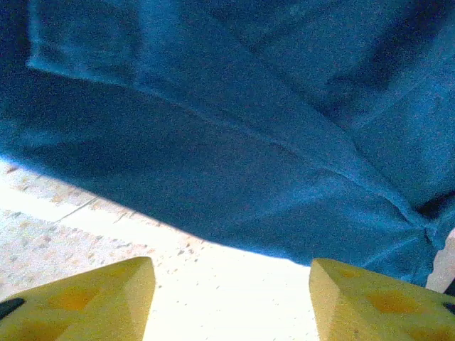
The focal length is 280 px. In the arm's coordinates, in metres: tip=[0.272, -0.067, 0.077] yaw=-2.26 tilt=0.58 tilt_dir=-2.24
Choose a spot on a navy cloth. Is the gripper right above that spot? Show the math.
Navy cloth: pixel (283, 129)
Where the gripper would land: (164, 190)
Error right in the image ~ 0.074 m
Error up in the image ~ 0.021 m
Image right, in the arm's axes = (cos(yaw), sin(yaw)) = (cos(-2.26), sin(-2.26)) = (-0.636, -0.772)
Image up, in the arm's axes = (-sin(yaw), cos(yaw)) = (0.772, -0.636)
Move = error right * image right + error up * image up = 0.074 * (-0.636, -0.772) + 0.021 * (0.772, -0.636) = (-0.031, -0.070) m
New position = tip + move = (0.272, -0.067) + (-0.031, -0.070) = (0.241, -0.137) m
Length of the move = sqrt((-0.031)**2 + (-0.070)**2) = 0.077 m
Lined up (within 0.02 m)? 0.077 >= 0.02, so no
